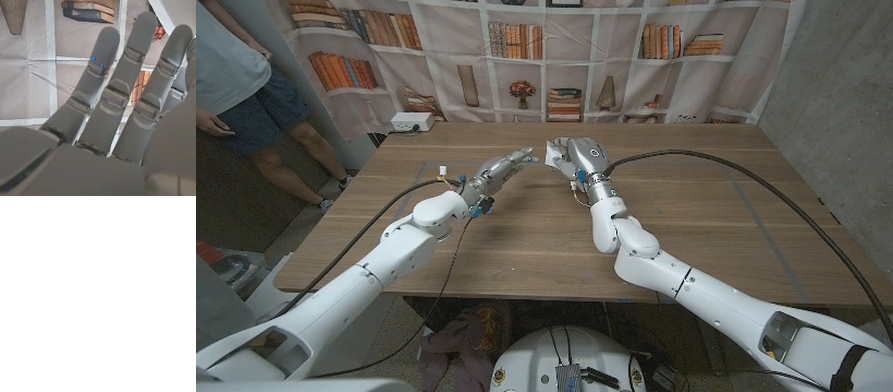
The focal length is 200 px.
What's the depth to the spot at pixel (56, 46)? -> Around 547 millimeters
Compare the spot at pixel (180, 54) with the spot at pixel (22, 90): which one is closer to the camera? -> The spot at pixel (180, 54)
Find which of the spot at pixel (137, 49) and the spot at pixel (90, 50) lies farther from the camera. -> The spot at pixel (90, 50)
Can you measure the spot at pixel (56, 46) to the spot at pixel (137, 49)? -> Around 447 millimeters
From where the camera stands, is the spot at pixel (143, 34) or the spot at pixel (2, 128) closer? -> The spot at pixel (143, 34)
